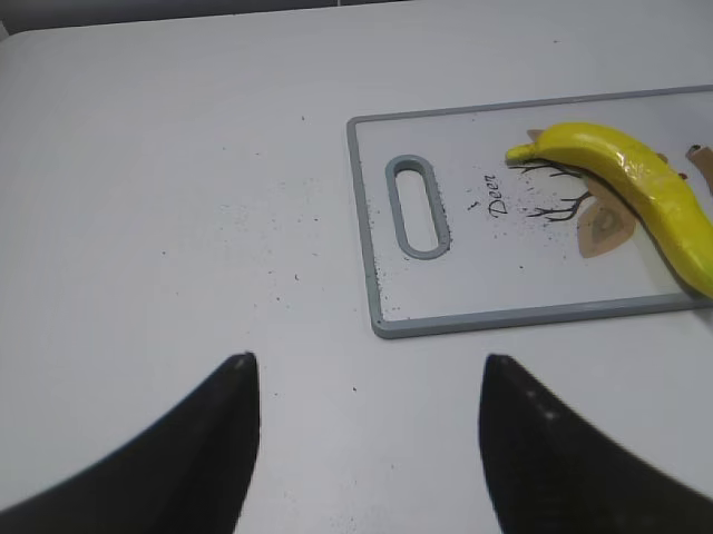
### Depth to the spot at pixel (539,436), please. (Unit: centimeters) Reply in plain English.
The depth is 9.8 cm.

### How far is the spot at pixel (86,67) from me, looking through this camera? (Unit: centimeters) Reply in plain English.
Close to 56.1 cm.

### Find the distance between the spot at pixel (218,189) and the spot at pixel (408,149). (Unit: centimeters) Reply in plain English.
That's roughly 16.4 cm.

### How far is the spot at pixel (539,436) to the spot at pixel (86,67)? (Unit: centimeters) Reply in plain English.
60.0 cm

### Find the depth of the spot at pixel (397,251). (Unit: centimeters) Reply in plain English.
Close to 40.5 cm.

